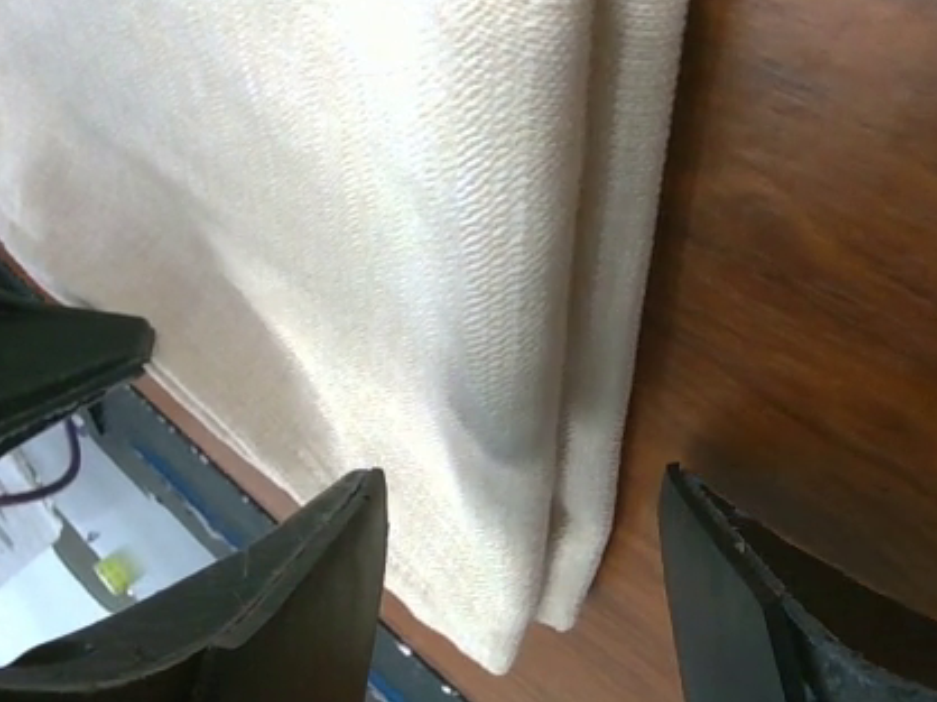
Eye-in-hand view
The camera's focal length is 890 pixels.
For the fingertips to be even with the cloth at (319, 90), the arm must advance 2.1 in.
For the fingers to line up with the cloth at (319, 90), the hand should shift 1.4 in to the left.
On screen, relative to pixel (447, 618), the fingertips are higher.
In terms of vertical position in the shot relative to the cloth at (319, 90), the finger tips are further down.
